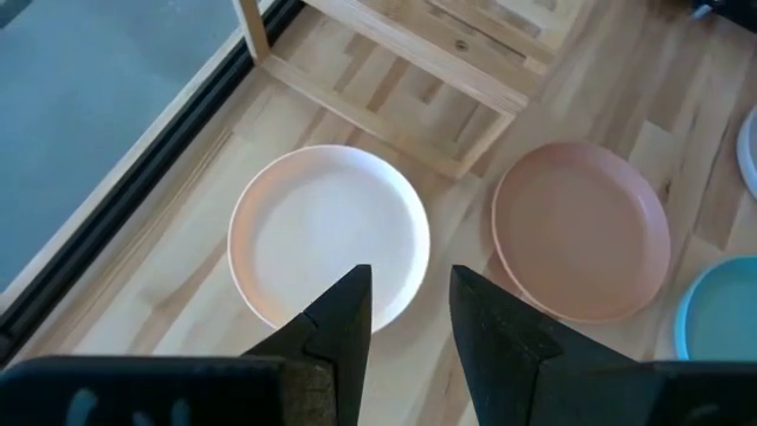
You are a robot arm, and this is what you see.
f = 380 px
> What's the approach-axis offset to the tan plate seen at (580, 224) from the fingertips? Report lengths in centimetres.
28.0cm in the pointing direction.
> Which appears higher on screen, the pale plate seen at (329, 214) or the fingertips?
In the camera image, the pale plate seen at (329, 214) appears higher than the fingertips.
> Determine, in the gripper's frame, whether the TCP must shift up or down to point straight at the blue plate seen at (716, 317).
You'd move down.
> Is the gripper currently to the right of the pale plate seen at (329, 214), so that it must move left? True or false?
True
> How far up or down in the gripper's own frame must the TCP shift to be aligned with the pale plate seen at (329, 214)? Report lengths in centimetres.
It's 7.3cm down in the gripper's frame.
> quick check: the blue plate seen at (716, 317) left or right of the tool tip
Looks like right.
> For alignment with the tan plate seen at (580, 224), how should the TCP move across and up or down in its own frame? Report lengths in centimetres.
Move the gripper 19.9cm to the right and 9.0cm down.
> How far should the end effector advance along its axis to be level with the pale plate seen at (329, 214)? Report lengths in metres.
Close to 0.262m.
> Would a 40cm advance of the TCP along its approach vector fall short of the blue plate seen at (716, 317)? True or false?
False
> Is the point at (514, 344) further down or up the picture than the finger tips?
In the picture, the point at (514, 344) appears further down.
